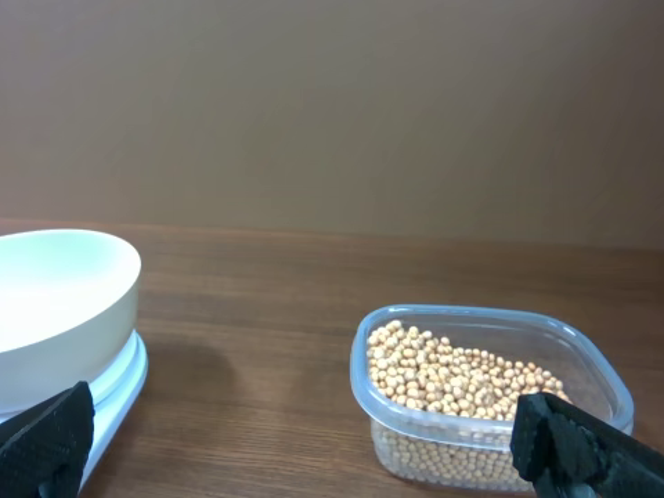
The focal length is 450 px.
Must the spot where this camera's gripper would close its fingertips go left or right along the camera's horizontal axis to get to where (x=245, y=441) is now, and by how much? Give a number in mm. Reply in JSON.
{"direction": "left", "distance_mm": 55}

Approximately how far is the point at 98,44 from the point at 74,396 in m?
0.586

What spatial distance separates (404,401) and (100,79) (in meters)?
0.544

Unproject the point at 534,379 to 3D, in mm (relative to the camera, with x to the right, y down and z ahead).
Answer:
(142, 92, 320)

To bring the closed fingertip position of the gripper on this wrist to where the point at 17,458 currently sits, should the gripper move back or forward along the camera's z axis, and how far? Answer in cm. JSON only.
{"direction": "back", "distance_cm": 2.6}

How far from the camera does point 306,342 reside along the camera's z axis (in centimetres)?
41.1

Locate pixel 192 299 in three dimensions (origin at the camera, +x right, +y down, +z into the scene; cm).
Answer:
(-14.8, 5.4, 46.9)

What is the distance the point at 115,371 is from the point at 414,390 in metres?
0.204

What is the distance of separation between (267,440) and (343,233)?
1.194 ft

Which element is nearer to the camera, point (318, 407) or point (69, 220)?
point (318, 407)

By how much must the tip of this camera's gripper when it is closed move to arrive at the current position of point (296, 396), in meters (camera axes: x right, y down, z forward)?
(-0.023, 0.080, 0.254)

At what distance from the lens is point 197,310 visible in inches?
17.73

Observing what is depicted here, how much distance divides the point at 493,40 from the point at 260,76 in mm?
273

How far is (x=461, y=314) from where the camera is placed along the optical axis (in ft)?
1.096

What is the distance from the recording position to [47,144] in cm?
59.9

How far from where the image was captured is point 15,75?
56.1 centimetres

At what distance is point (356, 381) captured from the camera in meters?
0.267

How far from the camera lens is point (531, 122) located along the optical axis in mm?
554

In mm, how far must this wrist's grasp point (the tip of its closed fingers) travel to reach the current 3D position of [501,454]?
196

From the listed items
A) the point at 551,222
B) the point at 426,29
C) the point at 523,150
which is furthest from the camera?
the point at 551,222

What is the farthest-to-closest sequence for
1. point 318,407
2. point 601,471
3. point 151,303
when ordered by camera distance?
point 151,303 > point 318,407 > point 601,471

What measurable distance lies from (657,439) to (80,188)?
699mm

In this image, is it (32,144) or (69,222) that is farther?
(69,222)

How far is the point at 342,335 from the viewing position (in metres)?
0.421

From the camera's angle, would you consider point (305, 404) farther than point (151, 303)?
No

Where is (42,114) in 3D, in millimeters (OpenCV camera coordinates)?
(-390, -182, 581)

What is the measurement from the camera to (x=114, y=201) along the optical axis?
631 millimetres
